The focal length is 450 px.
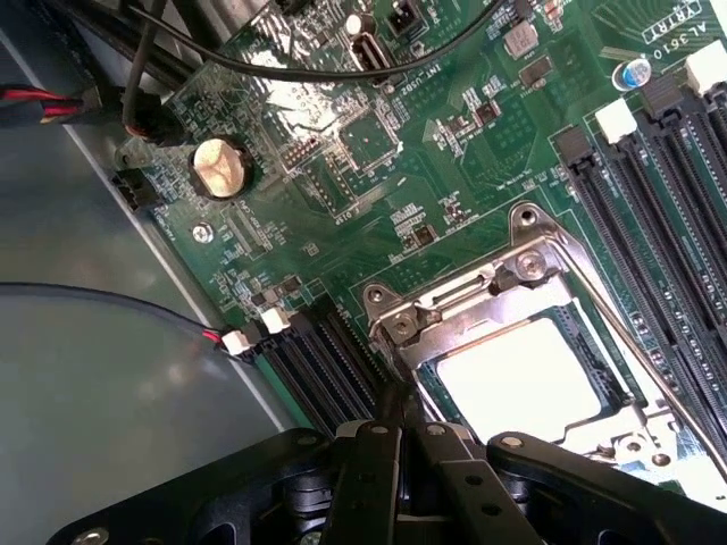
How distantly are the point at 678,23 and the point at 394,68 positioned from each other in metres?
0.071

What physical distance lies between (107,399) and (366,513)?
97 millimetres

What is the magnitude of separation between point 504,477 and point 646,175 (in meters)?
0.088

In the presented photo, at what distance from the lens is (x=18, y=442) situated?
4.34 inches

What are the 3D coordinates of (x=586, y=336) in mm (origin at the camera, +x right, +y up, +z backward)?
(70, -18, -138)

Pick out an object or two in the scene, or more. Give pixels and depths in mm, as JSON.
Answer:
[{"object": "cpu", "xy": [517, 380], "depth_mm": 147}, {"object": "coin battery", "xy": [218, 162], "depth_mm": 154}]

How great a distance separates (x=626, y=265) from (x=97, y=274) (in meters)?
0.168

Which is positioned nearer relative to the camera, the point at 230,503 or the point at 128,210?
the point at 230,503

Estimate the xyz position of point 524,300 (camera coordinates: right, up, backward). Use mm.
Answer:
(50, -7, -137)

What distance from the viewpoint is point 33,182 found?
14.3 centimetres

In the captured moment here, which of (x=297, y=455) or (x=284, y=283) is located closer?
(x=297, y=455)

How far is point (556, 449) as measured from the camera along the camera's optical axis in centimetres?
10.1

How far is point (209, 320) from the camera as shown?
0.586 feet

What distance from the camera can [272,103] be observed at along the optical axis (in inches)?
5.78

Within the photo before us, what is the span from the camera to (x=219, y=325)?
181 millimetres

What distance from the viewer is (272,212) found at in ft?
0.526

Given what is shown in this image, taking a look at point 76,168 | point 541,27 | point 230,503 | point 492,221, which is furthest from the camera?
point 76,168

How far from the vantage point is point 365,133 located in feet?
0.465
